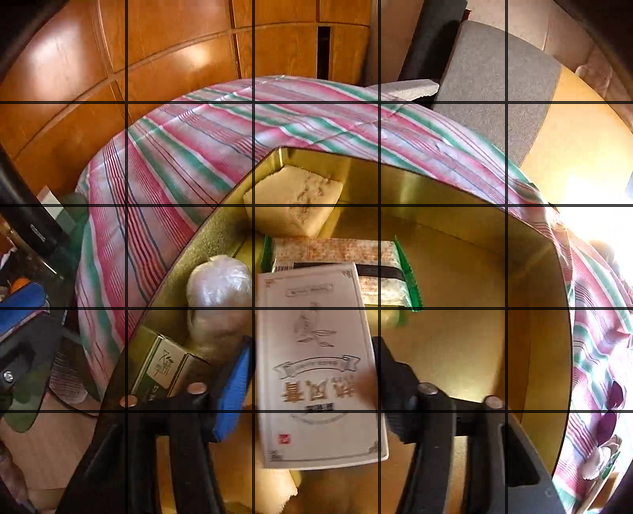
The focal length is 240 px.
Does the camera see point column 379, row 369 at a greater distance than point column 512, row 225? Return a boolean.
false
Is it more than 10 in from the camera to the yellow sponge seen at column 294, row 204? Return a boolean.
false
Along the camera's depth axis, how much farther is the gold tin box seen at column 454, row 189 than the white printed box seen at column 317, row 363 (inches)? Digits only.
2.6
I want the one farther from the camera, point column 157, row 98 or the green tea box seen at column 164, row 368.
point column 157, row 98
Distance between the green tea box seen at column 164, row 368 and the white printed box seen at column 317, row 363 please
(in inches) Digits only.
3.5
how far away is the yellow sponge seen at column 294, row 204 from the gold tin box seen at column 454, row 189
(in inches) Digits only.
5.1
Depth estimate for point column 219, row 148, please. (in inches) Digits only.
11.1
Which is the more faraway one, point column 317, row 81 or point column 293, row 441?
point column 317, row 81
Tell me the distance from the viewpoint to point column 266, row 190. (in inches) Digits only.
7.0
